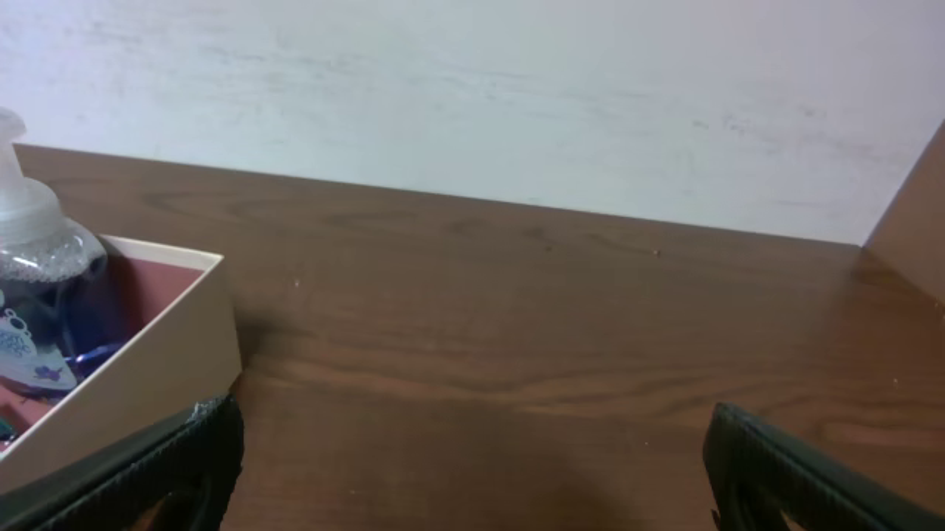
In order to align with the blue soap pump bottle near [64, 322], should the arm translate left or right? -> left
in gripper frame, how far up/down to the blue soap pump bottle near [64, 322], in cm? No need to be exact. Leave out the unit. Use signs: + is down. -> 6
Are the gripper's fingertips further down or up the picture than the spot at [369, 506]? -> up
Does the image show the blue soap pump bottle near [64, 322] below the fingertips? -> no
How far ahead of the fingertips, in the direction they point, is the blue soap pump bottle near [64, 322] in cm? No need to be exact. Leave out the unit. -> 14
